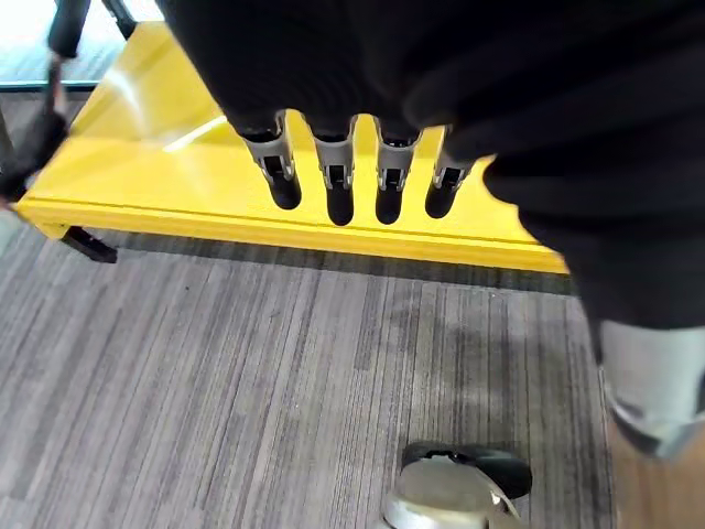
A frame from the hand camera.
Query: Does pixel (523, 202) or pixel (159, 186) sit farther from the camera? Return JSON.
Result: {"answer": "pixel (159, 186)"}
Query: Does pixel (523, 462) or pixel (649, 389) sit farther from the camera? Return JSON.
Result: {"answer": "pixel (523, 462)"}
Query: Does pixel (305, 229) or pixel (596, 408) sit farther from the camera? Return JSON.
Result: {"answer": "pixel (596, 408)"}
